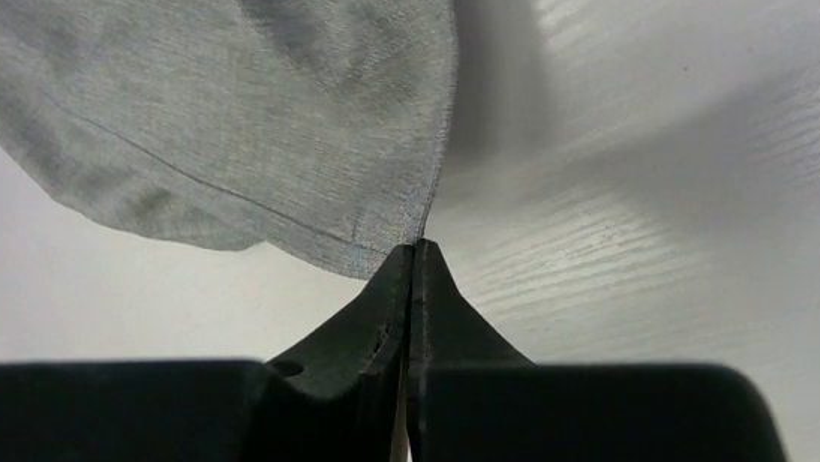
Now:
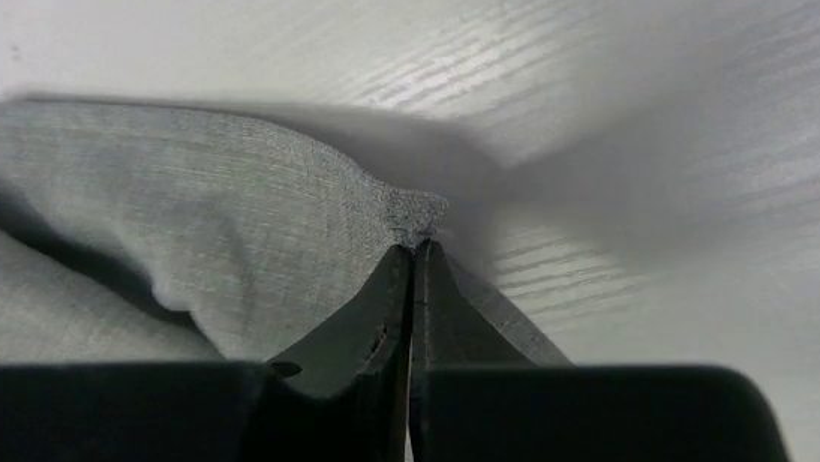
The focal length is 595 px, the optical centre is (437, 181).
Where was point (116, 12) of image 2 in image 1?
out of view
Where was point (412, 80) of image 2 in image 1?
out of view
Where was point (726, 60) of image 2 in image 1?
out of view
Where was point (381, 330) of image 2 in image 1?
on the gripper
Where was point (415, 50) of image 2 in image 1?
out of view
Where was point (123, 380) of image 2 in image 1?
on the gripper
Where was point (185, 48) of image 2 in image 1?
out of view
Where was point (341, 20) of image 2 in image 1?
out of view
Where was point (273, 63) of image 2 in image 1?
out of view
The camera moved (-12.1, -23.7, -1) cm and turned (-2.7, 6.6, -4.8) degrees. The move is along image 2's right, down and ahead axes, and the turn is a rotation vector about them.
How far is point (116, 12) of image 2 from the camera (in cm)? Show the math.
Match in image 1: out of view, so can't triangulate
Estimated depth: about 18.8 cm
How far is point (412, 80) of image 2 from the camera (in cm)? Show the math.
Match in image 1: out of view, so can't triangulate
Estimated depth: about 16.0 cm
